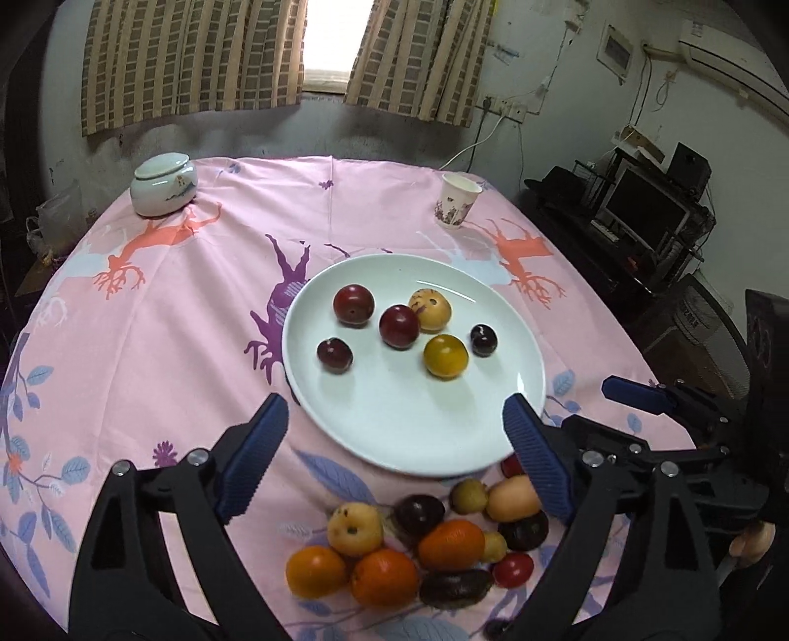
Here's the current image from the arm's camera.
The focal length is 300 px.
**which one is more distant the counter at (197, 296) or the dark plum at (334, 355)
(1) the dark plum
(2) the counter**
(2) the counter

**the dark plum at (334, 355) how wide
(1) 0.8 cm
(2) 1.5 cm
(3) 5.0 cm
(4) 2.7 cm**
(4) 2.7 cm

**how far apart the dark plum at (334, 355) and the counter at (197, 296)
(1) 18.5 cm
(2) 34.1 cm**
(1) 18.5 cm

